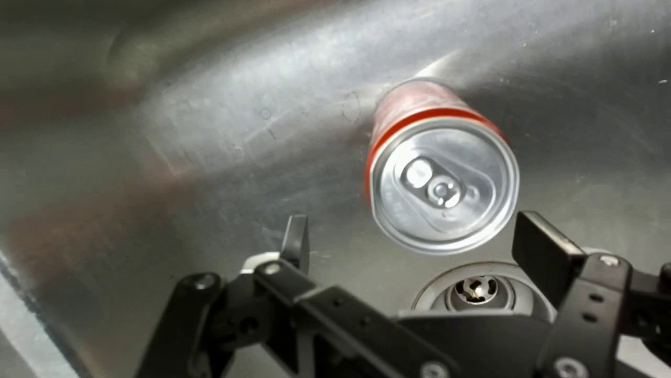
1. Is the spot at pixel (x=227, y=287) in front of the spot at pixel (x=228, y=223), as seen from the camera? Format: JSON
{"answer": true}
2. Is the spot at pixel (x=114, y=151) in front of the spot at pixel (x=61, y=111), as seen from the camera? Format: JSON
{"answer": false}
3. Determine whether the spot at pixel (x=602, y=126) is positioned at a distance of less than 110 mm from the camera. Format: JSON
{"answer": false}
